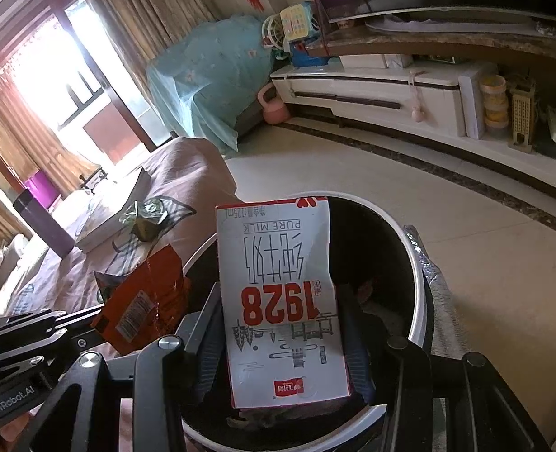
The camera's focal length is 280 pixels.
The spot at (281, 360) to the spot at (302, 35), how far? [mm] A rough figure will do.
I get 1468 mm.
Checking: how far is the spot at (121, 8) from my camera right now? [mm] A rough figure will do.
Estimated at 1547 mm.
The spot at (113, 37) or the spot at (173, 256), farther from camera?
That would be the spot at (113, 37).
